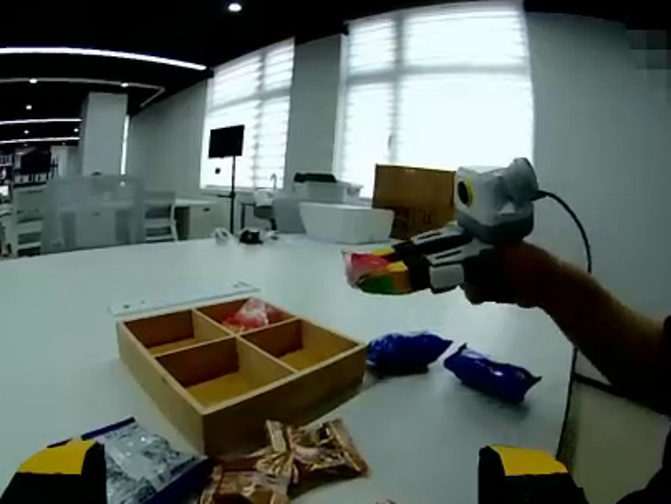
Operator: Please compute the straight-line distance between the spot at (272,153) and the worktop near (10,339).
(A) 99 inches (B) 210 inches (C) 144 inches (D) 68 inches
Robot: C
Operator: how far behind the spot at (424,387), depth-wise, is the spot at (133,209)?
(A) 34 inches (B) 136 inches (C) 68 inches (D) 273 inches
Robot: A
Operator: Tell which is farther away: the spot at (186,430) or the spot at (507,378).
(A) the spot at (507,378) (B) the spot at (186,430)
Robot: A
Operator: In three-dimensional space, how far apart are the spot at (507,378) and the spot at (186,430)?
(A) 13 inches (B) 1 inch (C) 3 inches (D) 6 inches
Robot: A
